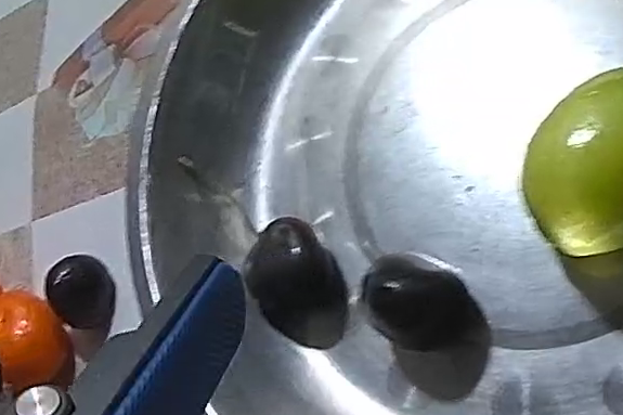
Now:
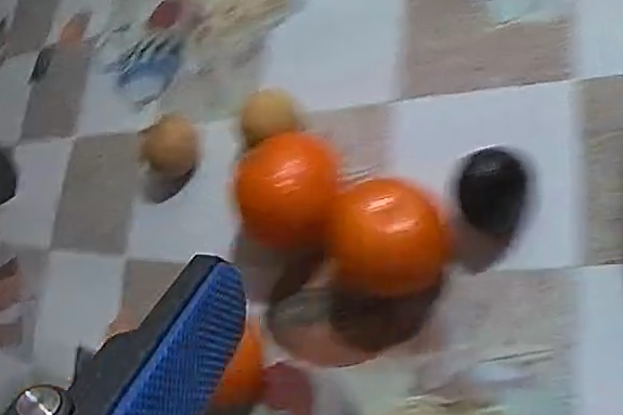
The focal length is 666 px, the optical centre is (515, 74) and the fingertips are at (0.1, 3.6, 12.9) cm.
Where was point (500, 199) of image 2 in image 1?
[88, 299]
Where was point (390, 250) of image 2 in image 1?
[10, 352]
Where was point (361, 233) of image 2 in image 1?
out of view
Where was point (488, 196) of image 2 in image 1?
[77, 298]
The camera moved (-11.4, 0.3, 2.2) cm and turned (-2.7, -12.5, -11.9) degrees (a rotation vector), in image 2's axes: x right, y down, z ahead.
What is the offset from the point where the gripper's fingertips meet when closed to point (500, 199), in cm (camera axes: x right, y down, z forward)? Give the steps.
In image 1: (88, 299)
Lens distortion: too large to triangulate
Depth ≈ 18.9 cm
Right of the camera = (x - centre x) · depth / focal length = (500 - 515) · 18.9 / 666 = -0.4 cm
Down from the camera = (y - centre y) · depth / focal length = (199 - 74) · 18.9 / 666 = 3.5 cm
From the fingertips = (right, down, depth) - fingertips = (-0.4, 3.5, 18.9) - (0.1, 3.6, 12.9) = (-0.5, -0.1, 6.0) cm
Is that point where the fingertips would close? no
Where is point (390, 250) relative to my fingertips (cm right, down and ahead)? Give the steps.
In image 1: (10, 352)
Lens distortion: too large to triangulate
Depth ≈ 18.4 cm
Right of the camera ≈ -3.6 cm
Down from the camera ≈ 5.1 cm
From the fingertips = (right, down, depth) - fingertips = (-3.6, 5.1, 18.4) - (0.1, 3.6, 12.9) = (-3.7, 1.5, 5.5) cm
Is that point where the fingertips would close? no
